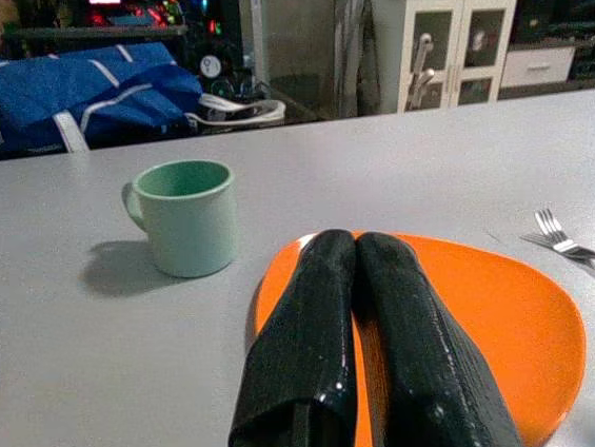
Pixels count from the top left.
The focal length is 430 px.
Looking at this photo, is the green mug at (187, 215) or the spot at pixel (68, 441) farther from where the picture was taken? -> the green mug at (187, 215)
Looking at this photo, is the silver fork at (586, 257) or the spot at pixel (245, 77) farther from where the picture was taken? -> the spot at pixel (245, 77)
Looking at this photo, is the spot at pixel (84, 80) or the spot at pixel (203, 335) farther from where the picture was taken? -> the spot at pixel (84, 80)
Depth reading at the spot at pixel (122, 10)? Report lengths in centimetres. Roughly is fine. -> 117 cm
Distance of the spot at pixel (58, 21) from the lens? Report lengths in centimetres. Roughly is fine. -> 116 cm
How far off is the silver fork at (586, 257) from the green mug at (187, 215)? Report lengths in centimetres. Roughly is fine. -> 36 cm
What's the as-the-crow-flies distance from the spot at pixel (203, 335) to the spot at pixel (68, 441)? Report lengths in centimetres. Roughly is fine. -> 10 cm
I'd like the distance from the camera to the spot at pixel (6, 13). Report lengths in centimetres. Roughly is fine. -> 103 cm
